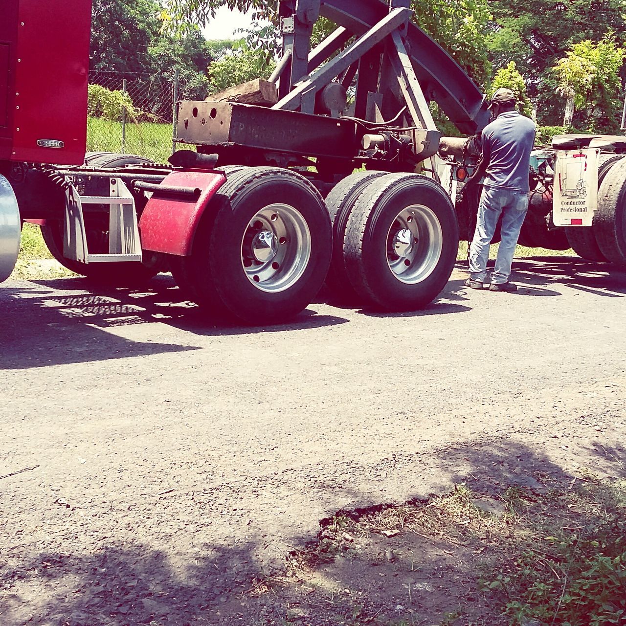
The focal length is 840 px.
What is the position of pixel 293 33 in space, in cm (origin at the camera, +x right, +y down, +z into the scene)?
(-19, -270, 809)

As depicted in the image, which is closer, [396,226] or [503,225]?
[396,226]

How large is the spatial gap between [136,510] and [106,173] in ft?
11.8

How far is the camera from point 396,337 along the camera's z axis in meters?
6.06

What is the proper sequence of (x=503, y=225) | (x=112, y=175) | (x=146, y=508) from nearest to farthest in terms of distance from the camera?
(x=146, y=508) < (x=112, y=175) < (x=503, y=225)

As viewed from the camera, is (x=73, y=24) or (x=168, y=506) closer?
(x=168, y=506)

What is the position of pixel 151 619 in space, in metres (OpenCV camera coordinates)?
(-0.45, 0.85, 2.31)

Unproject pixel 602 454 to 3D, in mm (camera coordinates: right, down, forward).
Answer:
(1297, 634, 3750)

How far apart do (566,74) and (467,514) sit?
3434 cm

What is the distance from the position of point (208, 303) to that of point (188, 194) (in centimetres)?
81

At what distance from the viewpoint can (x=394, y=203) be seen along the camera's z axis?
277 inches

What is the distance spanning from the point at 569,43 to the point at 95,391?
40.1 metres

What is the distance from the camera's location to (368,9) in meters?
8.49

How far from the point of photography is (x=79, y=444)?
351 cm

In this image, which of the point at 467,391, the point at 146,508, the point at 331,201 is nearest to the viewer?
the point at 146,508

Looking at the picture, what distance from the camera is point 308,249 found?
21.4ft

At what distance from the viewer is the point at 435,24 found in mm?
14625

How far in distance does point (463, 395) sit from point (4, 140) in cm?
319

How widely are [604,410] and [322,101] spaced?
4.73 meters

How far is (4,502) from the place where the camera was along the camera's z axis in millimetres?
2943

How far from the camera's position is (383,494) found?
320cm

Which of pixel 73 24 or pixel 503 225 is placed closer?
pixel 73 24

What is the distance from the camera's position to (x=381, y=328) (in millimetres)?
6371
